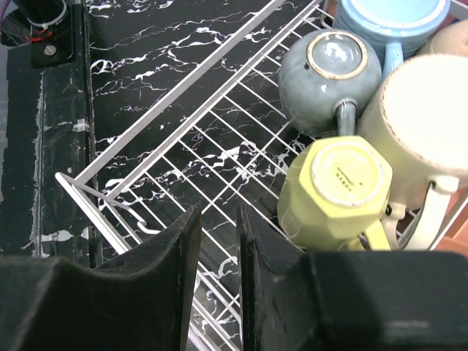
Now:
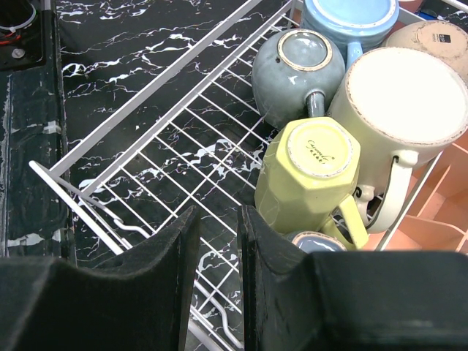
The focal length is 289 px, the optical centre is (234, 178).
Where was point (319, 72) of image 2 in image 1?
[352, 80]
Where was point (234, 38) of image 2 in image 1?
[263, 31]
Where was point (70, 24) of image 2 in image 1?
[99, 18]
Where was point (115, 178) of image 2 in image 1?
[139, 179]
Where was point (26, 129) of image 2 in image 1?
[57, 126]
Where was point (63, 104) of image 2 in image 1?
[91, 101]
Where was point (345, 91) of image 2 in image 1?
[379, 106]
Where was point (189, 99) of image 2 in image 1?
[213, 101]
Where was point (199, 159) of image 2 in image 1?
[222, 161]
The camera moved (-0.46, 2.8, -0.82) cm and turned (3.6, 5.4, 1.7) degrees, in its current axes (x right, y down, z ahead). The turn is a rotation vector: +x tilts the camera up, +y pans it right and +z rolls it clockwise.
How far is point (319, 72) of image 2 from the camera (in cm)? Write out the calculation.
In image 1: (352, 80)
Lens distortion: small
Without the rotation = (352, 80) rotated by (-3.6, -5.4, -1.7) degrees = (317, 100)
Disparity in y = 100 - 72 = 28 px
Pixels from centre = 100 - 178 = -78 px
Depth = (focal length · move down - pixels from centre · move ahead) / disparity = (289 · 2.8 - (-78) · (-0.82)) / 28 = (809.2 - 63.96) / 28 = 745.24 / 28 = 26.6 cm
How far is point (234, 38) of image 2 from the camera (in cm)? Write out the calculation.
In image 1: (263, 31)
Lens distortion: small
Without the rotation = (263, 31) rotated by (-3.6, -5.4, -1.7) degrees = (231, 53)
Disparity in y = 53 - 38 = 15 px
Pixels from centre = 53 - 178 = -125 px
Depth = (focal length · move down - pixels from centre · move ahead) / disparity = (289 · 2.8 - (-125) · (-0.82)) / 15 = (809.2 - 102.5) / 15 = 706.7 / 15 = 47.1 cm
